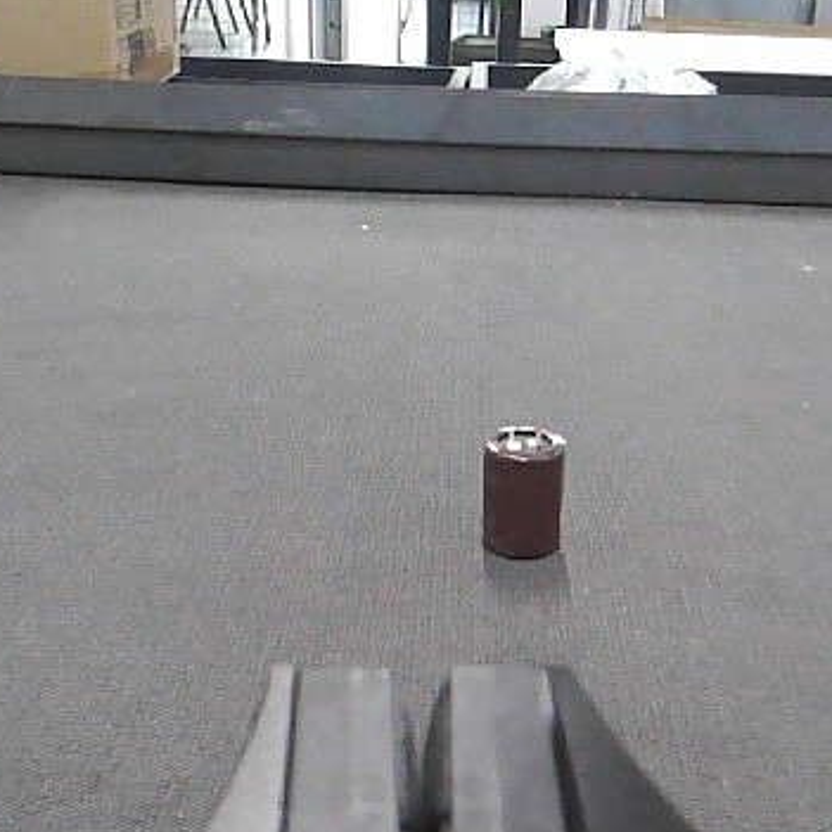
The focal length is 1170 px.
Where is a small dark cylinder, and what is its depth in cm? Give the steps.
Position in the image: (525, 494)
Opposite edges: (525, 427), (525, 558)
Size in the image = 558 - 427 = 131 px
Actual size ≈ 4.8 cm
Depth = focal length × actual size / size in the image = 1170 × 4.8 / 131 = 42.9 cm
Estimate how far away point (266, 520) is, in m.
0.453
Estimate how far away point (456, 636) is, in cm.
38.5
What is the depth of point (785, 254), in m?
0.768
